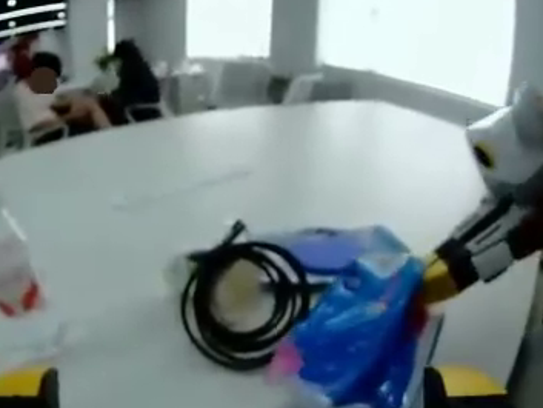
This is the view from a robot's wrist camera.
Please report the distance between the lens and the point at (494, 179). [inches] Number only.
8.7
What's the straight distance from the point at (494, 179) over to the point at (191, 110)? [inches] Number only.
125.1
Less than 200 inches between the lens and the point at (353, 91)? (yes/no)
Yes
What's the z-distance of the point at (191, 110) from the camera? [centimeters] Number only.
310.6
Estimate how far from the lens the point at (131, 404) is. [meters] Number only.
0.207
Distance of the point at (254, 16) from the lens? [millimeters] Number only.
3227
